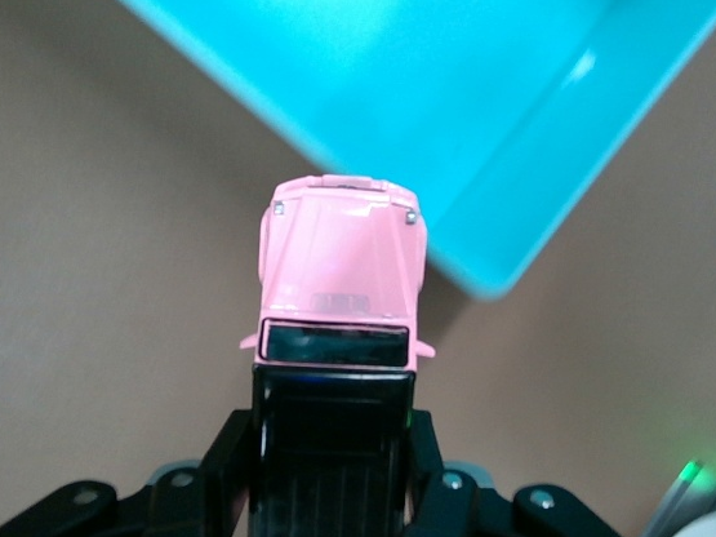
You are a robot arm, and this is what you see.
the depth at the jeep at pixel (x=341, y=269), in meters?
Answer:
0.145 m.
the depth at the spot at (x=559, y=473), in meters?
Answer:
0.365 m.
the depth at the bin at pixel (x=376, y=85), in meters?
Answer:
0.283 m.
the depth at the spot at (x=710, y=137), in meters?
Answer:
0.340 m.
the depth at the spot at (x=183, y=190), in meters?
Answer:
0.276 m.
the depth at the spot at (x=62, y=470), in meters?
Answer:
0.290 m.
